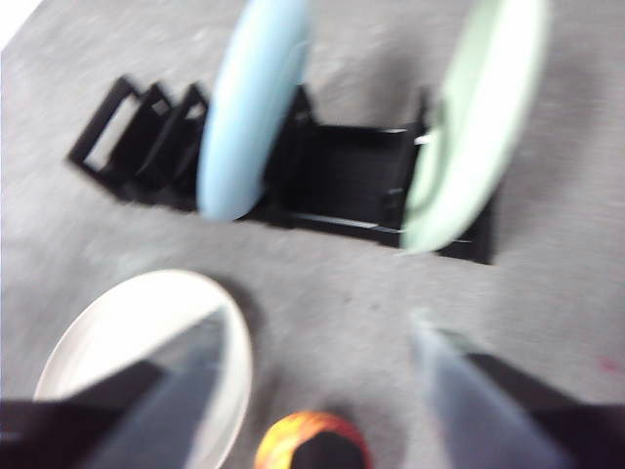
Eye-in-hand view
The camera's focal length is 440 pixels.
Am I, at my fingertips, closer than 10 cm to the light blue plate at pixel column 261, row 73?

Nope.

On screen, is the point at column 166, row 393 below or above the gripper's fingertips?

Below.

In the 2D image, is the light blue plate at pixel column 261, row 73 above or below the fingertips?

Above.

